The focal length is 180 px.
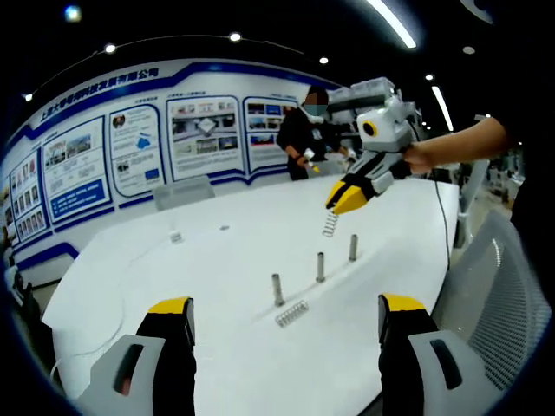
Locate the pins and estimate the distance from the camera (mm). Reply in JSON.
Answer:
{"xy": [320, 266], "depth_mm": 301}

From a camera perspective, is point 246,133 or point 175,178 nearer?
point 175,178

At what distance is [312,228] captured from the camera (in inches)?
21.36

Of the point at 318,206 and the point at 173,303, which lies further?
the point at 318,206

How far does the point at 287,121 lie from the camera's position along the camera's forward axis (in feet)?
4.747

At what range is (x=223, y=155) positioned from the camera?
217.0 cm

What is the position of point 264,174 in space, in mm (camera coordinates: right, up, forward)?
(-255, 541, 2573)

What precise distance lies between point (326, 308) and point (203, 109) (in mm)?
2384

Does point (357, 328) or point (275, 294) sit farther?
point (275, 294)

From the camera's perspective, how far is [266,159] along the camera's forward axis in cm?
253.0

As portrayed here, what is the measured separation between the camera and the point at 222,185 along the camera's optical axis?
7.434 ft

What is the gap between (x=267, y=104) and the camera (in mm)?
2319

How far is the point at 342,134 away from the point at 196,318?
263.3 centimetres

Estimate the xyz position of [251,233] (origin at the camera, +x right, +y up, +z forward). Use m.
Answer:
(-0.092, -0.063, 0.542)

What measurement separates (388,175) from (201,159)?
7.259 feet

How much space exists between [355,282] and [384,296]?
0.227 metres

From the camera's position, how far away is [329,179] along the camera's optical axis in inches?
54.77

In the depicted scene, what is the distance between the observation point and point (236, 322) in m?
0.232
